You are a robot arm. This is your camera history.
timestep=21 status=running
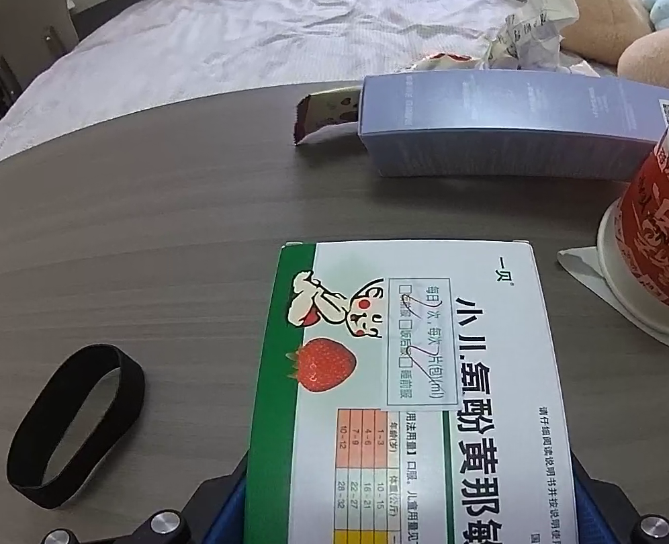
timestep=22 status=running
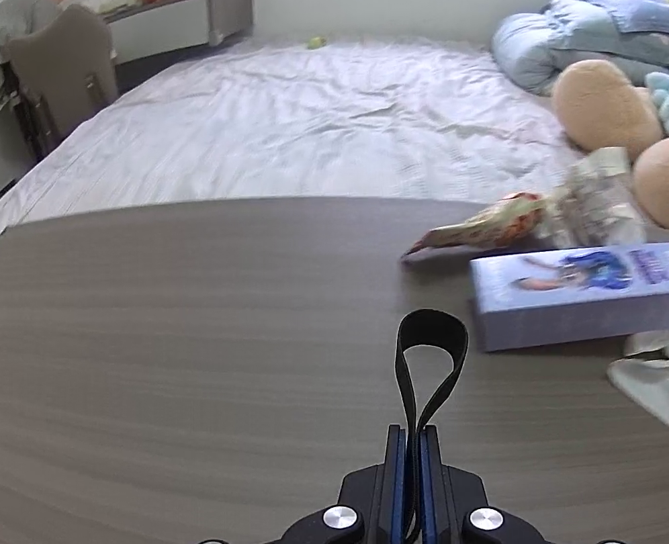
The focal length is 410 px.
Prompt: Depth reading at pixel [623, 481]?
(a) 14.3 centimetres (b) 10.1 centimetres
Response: (a)

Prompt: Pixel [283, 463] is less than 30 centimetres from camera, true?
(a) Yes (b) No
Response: (a)

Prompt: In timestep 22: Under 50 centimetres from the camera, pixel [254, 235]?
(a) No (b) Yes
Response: (b)

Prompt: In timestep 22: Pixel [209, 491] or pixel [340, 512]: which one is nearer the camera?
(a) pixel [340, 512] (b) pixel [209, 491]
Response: (a)

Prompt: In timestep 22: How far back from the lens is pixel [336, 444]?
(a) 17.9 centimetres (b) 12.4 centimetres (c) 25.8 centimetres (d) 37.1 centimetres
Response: (a)

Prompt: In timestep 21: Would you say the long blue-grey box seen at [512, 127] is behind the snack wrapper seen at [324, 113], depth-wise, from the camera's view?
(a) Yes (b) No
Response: (b)

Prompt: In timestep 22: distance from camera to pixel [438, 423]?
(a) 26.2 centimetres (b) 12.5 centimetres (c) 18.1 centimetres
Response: (c)

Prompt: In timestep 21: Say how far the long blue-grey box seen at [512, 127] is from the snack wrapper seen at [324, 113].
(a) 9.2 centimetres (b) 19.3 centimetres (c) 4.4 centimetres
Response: (a)

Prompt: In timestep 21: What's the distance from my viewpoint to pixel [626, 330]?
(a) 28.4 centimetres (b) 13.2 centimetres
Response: (b)

